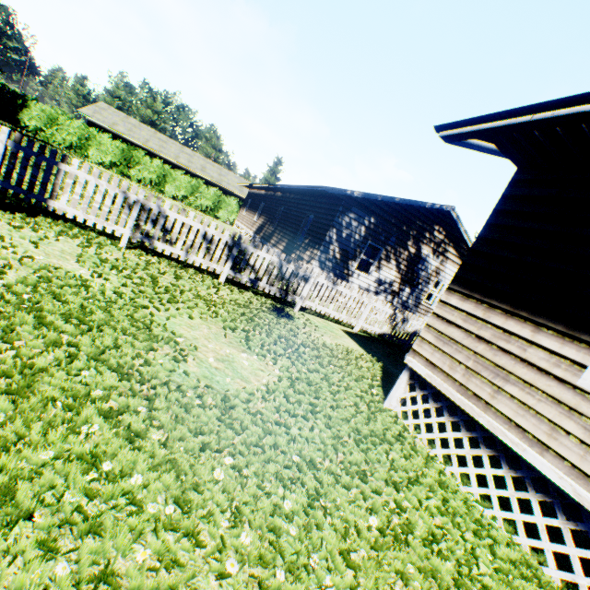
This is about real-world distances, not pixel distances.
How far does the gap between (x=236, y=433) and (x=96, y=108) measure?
3838 cm

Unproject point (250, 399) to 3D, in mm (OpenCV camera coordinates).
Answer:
(-533, 1248, 3518)

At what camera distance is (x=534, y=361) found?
3.59 metres

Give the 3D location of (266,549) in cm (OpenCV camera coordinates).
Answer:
(-19, 170, 196)

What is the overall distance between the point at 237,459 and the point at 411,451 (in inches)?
109

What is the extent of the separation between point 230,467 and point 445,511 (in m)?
2.42

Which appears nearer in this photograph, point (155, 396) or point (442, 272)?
point (155, 396)

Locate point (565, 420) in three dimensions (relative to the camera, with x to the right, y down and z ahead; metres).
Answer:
(2.92, 1.36, 3.19)

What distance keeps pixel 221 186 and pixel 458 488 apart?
35.1m

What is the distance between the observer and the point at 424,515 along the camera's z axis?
9.77 feet

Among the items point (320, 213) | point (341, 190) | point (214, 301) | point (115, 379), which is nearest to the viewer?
point (115, 379)

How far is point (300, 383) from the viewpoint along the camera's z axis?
15.3ft

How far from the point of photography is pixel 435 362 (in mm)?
4688

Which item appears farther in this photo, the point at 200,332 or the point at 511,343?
the point at 200,332

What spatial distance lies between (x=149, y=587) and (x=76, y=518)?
1.85ft

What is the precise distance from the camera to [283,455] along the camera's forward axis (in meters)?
2.90

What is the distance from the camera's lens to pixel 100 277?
4.84 m

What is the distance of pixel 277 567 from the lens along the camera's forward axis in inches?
76.7

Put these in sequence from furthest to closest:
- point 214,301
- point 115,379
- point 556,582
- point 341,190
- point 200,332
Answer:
point 341,190, point 214,301, point 200,332, point 556,582, point 115,379

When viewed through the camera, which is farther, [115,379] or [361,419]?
[361,419]

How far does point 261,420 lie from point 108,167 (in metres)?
32.0

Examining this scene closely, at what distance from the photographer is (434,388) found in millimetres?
4629

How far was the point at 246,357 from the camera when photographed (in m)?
4.65
